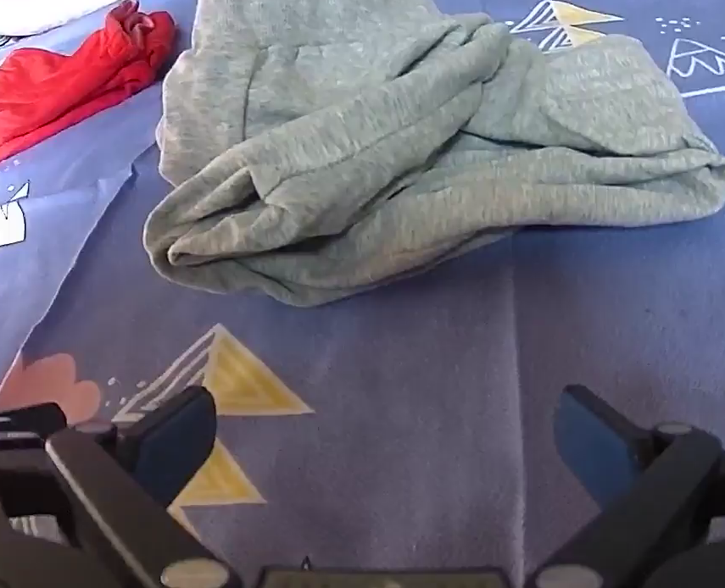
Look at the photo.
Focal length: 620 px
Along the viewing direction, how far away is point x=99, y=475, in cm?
7.7 centimeters

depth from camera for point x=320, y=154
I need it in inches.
8.9 inches

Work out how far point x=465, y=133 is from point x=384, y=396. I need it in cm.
10.9 centimeters

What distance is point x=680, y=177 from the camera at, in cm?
23.8 centimeters

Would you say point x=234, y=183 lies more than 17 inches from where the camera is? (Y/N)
N

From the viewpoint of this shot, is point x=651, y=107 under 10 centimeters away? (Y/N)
N

